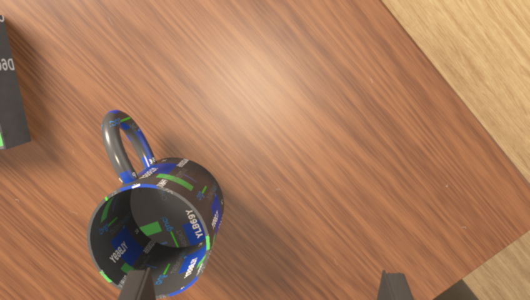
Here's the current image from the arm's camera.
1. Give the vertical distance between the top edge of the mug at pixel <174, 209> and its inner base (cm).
6
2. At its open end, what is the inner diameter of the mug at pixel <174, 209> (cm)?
7
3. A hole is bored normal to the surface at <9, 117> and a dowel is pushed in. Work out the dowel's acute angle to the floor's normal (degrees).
90
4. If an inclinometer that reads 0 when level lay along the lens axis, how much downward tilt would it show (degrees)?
77
